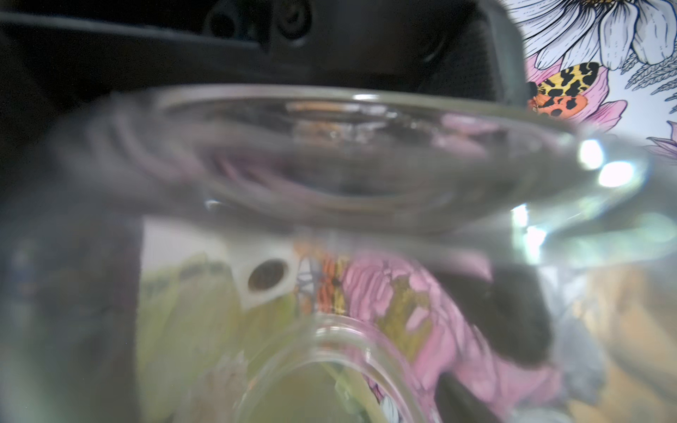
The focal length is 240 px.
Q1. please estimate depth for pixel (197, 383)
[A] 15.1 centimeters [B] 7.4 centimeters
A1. [B] 7.4 centimeters

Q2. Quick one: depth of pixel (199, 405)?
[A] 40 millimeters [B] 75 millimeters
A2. [B] 75 millimeters

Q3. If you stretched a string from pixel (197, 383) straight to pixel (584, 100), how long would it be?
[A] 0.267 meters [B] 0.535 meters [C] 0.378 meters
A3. [B] 0.535 meters

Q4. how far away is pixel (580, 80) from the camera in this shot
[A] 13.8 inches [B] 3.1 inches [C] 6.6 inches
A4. [A] 13.8 inches

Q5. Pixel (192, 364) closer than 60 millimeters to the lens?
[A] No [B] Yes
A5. [A] No

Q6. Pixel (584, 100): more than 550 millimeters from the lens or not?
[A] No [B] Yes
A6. [A] No

